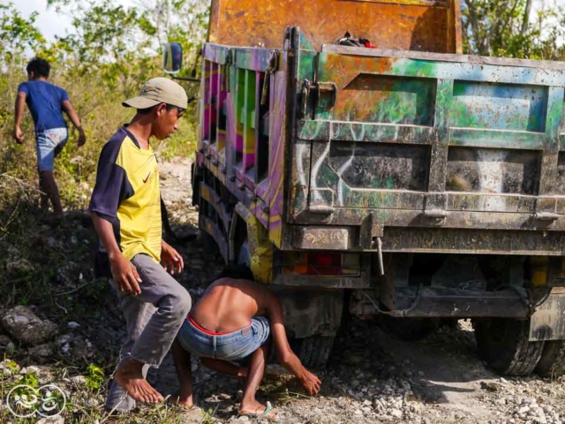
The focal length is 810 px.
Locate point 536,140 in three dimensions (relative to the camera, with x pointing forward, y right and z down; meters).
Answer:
(4.02, 1.26, -0.35)

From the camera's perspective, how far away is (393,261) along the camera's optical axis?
4.32 m

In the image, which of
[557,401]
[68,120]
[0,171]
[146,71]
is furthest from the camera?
[146,71]

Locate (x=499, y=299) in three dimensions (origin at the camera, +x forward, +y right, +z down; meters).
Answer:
(4.39, 1.18, 0.48)

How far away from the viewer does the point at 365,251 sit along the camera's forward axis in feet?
13.1

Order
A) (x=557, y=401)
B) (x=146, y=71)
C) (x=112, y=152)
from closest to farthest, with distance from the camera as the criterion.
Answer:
(x=112, y=152) < (x=557, y=401) < (x=146, y=71)

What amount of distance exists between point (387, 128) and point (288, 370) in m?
1.41

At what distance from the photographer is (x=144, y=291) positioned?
3.73 meters

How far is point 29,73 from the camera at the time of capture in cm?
738

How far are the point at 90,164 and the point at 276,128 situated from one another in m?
5.41

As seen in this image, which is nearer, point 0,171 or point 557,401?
point 557,401

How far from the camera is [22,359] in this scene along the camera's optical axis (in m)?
4.62

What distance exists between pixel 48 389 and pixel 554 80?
2935 mm

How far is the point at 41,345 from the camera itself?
4707 mm

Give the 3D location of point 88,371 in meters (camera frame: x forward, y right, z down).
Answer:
(4.49, -1.07, 0.88)

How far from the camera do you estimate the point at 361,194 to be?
3938mm

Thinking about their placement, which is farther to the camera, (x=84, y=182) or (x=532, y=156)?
(x=84, y=182)

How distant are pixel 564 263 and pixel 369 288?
1.05 m

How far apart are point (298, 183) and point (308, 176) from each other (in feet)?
0.19

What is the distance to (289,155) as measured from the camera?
12.7 feet

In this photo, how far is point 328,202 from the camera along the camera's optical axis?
12.8 ft

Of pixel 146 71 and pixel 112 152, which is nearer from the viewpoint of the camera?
pixel 112 152

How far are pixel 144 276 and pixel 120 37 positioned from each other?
9.23 meters
